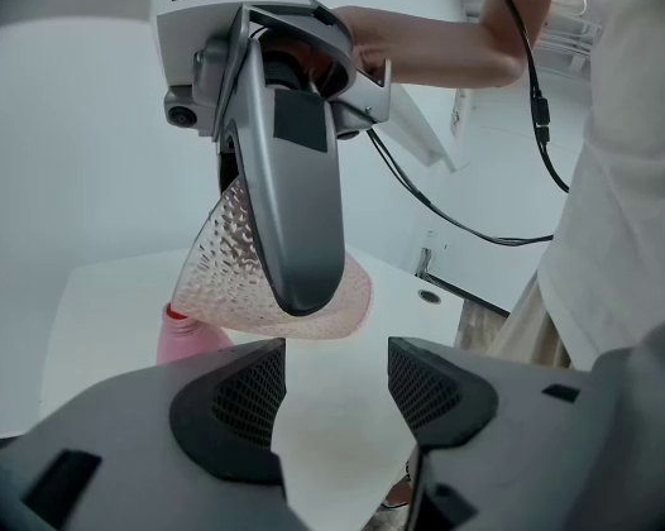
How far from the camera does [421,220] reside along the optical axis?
2053 mm

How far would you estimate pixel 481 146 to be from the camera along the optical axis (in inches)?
68.07

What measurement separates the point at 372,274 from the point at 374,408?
393mm

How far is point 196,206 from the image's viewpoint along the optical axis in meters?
0.469

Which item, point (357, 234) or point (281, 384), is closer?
point (281, 384)

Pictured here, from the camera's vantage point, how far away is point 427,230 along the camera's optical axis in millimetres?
2301

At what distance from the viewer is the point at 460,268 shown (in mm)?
2243

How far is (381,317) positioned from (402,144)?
1279 mm

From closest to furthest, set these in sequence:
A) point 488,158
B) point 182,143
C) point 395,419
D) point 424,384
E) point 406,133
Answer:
point 424,384 → point 395,419 → point 182,143 → point 406,133 → point 488,158

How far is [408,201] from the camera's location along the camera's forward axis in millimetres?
1580

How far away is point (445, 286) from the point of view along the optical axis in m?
2.433

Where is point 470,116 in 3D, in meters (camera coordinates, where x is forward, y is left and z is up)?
(1.688, -1.805, 1.910)

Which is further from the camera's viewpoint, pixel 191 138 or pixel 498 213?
pixel 498 213

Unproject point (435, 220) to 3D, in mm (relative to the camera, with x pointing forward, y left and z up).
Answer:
(2287, -1374, 584)

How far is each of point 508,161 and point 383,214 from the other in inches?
78.28

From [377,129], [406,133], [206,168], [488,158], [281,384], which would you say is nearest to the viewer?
[281,384]

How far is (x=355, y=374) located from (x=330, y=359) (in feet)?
0.141

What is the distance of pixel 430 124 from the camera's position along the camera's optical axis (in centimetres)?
97.3

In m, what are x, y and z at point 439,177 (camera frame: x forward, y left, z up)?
(1.797, -1.188, 0.964)

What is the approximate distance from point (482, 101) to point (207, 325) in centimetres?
327.9

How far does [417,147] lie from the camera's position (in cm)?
131.6

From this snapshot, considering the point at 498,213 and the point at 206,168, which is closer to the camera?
the point at 206,168

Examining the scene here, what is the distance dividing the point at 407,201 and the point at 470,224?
1.182 meters
